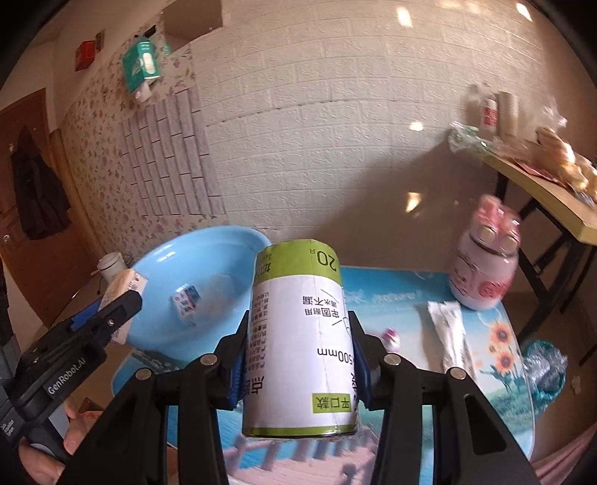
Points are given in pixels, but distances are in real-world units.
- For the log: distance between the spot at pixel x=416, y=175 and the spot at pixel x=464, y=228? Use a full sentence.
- The vector from the spot at pixel x=416, y=175 to the spot at pixel x=464, y=228 has a length of 29.3 centimetres.
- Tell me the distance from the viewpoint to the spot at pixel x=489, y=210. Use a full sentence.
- The estimated depth of the spot at pixel x=489, y=210 from the camera is 21.8 centimetres.
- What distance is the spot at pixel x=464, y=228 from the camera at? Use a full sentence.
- The camera is separated from the spot at pixel x=464, y=228 by 70.6 centimetres.
